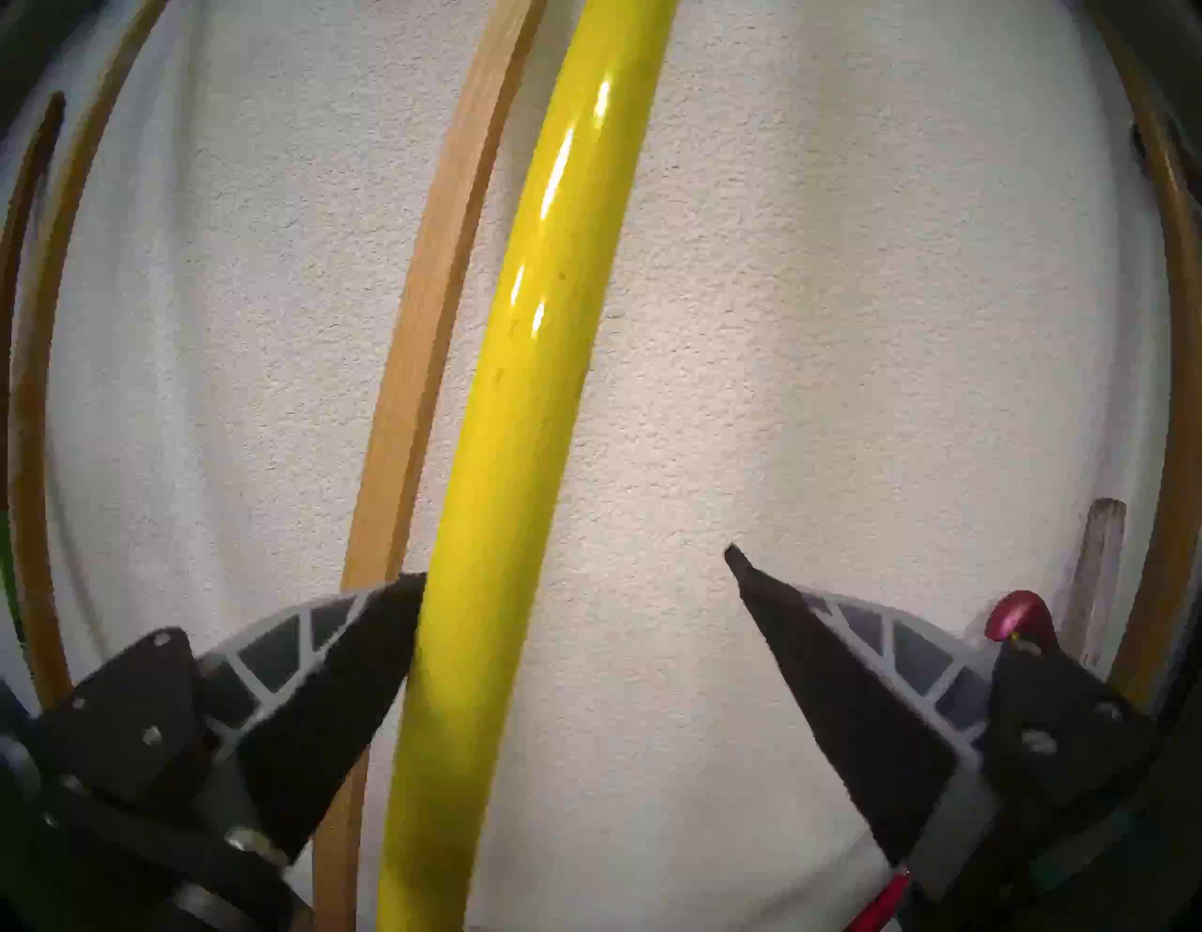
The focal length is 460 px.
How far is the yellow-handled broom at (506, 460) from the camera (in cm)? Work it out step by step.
Real size ~ 2.0 cm
Edge pixels: (456, 449), (563, 474)
Apparent size = sqrt((563 - 456)**2 + (474 - 449)**2) = 110 px
Distance = focal length * real size / apparent size = 460 * 2.0 / 110 = 8.4 cm
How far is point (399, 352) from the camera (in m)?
0.192
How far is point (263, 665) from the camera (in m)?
0.065
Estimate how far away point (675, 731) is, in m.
0.277
